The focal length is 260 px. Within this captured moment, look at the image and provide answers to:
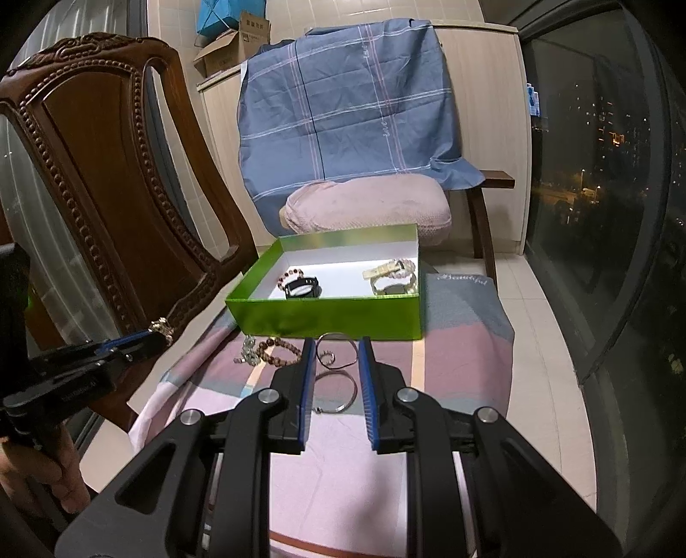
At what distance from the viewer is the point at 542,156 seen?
79.0 centimetres

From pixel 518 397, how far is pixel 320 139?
1.168 meters

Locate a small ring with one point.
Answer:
(327,358)

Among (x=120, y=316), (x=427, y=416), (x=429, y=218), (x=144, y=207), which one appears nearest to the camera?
(x=427, y=416)

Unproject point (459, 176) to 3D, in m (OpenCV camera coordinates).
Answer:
(0.418, -0.356, 0.800)

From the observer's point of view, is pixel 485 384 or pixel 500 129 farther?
pixel 500 129

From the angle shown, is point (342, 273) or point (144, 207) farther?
point (342, 273)

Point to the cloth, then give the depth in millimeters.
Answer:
(207,383), 322 millimeters

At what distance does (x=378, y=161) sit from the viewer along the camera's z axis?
99.0 centimetres

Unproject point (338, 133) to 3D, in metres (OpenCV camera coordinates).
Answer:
(-0.003, -0.598, 0.973)

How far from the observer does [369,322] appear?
0.315 m

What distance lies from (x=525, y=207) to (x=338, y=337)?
1.140 m

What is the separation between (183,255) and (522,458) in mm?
431

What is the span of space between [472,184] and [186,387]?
953 millimetres

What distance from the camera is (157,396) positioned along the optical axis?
262mm

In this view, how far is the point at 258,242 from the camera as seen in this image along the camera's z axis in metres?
1.516

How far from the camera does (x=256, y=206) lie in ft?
3.432

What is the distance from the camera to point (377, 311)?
30.3cm

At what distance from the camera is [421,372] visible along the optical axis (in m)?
0.277
